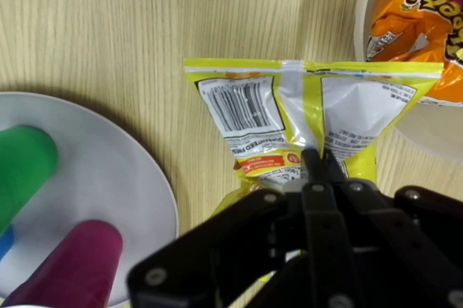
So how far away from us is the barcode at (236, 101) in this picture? The barcode at (236, 101) is at a depth of 15.9 cm.
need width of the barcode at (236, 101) For the barcode at (236, 101), the width is 2.3 cm.
